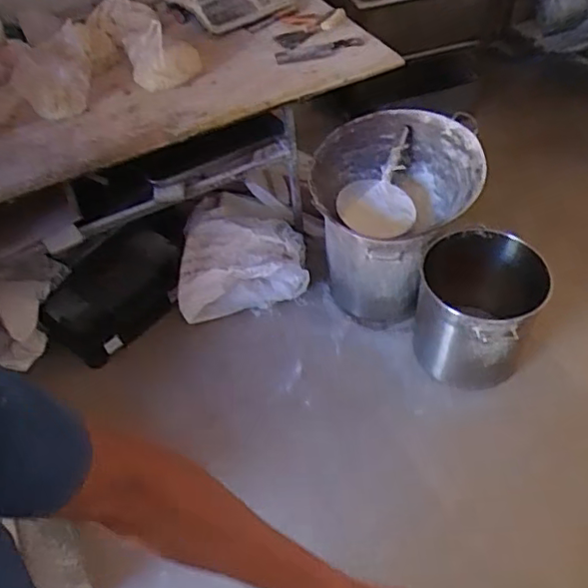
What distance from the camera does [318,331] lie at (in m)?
1.899

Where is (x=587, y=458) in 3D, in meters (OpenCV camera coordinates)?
(0.836, 0.469, 1.671)

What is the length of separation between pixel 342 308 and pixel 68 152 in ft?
3.055

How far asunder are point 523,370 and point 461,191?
575 mm

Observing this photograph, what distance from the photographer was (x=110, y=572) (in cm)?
148.3

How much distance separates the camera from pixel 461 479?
1.734 metres

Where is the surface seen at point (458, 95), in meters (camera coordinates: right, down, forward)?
(0.710, -0.857, 2.523)

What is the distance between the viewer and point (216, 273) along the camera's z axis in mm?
1841

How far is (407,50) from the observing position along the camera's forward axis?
2517 millimetres

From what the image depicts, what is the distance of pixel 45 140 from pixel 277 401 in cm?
101.0

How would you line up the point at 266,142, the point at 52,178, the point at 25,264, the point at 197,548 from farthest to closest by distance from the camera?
the point at 266,142, the point at 25,264, the point at 52,178, the point at 197,548

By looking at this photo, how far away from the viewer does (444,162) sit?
1.774m

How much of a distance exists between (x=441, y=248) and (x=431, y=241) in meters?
0.069

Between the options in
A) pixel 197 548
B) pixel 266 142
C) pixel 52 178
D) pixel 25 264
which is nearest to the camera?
pixel 197 548

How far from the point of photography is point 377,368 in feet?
6.152

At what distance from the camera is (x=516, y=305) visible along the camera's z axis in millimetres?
1755

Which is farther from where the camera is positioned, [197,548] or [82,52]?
[82,52]

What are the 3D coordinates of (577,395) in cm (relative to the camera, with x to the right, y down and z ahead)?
(84.6, 30.4, 175.0)

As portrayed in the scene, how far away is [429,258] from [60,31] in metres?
1.298

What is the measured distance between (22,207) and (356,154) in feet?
3.256

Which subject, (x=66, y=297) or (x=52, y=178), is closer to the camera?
(x=52, y=178)

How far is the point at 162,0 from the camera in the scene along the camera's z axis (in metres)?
1.986

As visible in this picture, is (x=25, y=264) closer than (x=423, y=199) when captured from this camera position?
Yes
